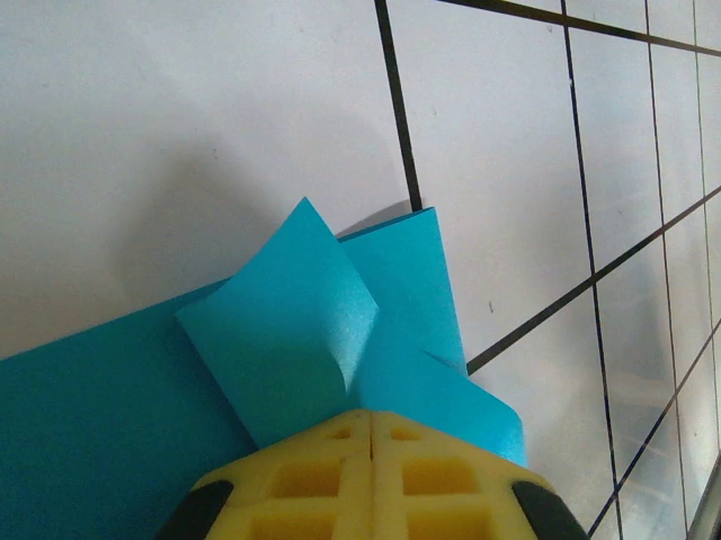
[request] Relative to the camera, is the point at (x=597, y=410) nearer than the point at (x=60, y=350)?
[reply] no
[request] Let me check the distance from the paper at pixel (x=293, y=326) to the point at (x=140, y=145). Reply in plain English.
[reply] roughly 39 mm
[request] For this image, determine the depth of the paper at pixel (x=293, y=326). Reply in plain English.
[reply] Approximately 80 mm.
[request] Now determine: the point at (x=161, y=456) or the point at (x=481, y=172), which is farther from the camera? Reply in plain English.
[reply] The point at (x=481, y=172) is deeper.
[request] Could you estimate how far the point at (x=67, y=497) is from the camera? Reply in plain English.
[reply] Roughly 62 mm from the viewpoint.
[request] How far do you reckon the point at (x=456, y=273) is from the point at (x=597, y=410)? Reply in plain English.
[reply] Around 114 mm, point to point.
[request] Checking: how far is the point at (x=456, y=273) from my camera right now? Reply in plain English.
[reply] I'd estimate 121 mm.
